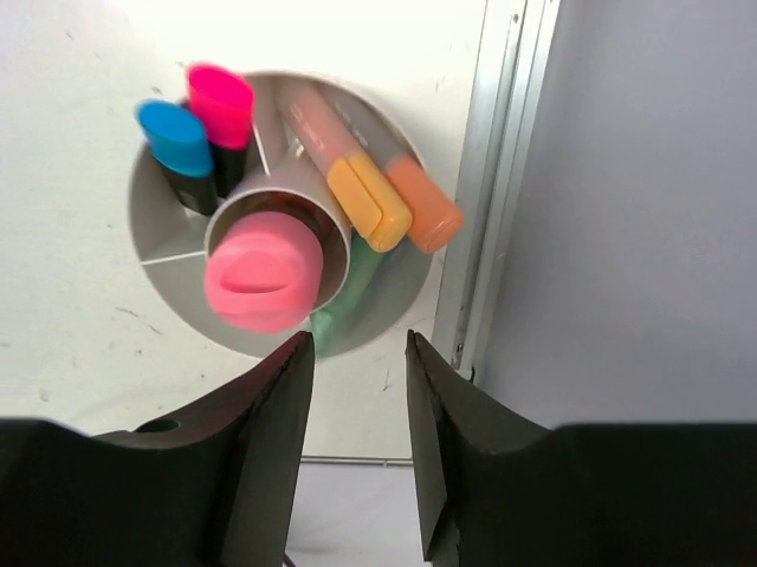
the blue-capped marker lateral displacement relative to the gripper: 2.9 inches to the left
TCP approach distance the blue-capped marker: 3.1 inches
